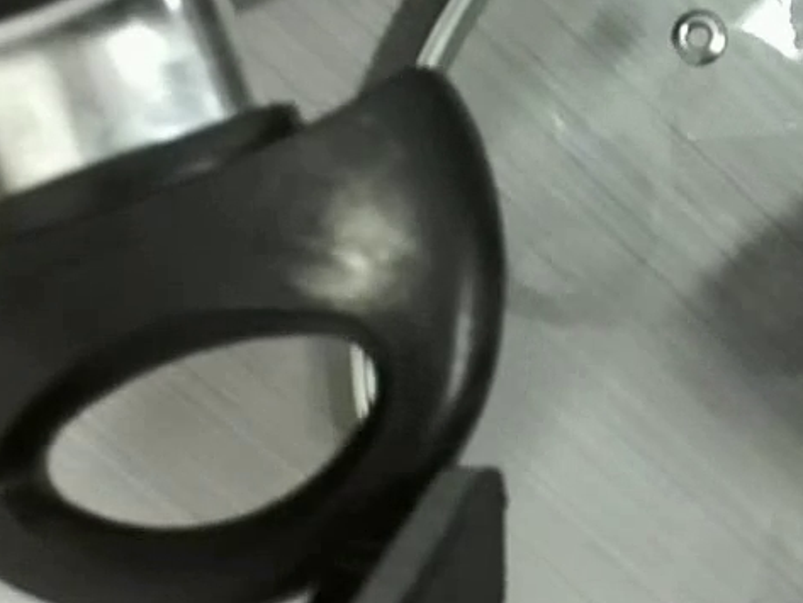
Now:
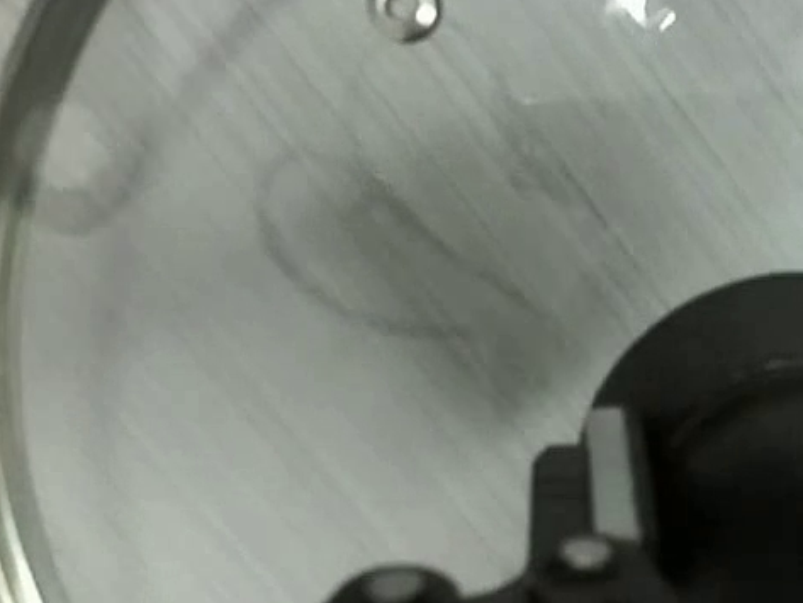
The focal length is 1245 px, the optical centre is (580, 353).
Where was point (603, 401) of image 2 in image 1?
moved
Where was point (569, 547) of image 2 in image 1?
on the gripper
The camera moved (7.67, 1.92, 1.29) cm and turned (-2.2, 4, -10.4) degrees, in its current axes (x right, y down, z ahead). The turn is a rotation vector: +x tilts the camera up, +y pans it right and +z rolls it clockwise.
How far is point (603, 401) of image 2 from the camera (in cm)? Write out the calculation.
Match in image 1: it moved, so can't triangulate
Depth ≈ 17.2 cm
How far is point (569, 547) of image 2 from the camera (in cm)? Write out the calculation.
Match in image 1: it moves with the camera, so can't triangulate
Depth ≈ 12.8 cm
